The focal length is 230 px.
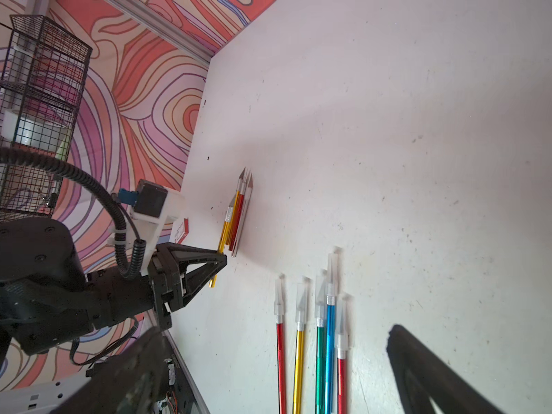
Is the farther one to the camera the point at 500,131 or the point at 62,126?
the point at 62,126

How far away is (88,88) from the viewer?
59.1 centimetres

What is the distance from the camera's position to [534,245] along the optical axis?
5.73 inches

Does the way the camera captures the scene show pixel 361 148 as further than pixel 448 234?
Yes

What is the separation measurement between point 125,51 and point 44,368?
31.42 inches

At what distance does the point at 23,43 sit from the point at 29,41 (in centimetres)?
1.2

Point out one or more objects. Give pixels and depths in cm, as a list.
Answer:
- translucent protective cap (279,299): 30.1 cm

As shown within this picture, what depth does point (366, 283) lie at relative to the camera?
0.727 ft

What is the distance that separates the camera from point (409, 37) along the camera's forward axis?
23.6 cm

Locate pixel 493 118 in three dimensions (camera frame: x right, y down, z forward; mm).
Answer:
(163, -62, 173)

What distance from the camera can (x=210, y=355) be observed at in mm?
399

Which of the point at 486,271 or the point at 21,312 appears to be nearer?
the point at 486,271

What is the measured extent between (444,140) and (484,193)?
0.168ft

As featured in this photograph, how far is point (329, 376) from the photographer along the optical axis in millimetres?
227

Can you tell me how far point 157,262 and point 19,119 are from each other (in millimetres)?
402

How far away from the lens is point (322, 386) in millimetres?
232

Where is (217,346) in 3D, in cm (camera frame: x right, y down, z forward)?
(-9.9, 21.8, 38.9)

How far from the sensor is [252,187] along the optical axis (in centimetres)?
40.3
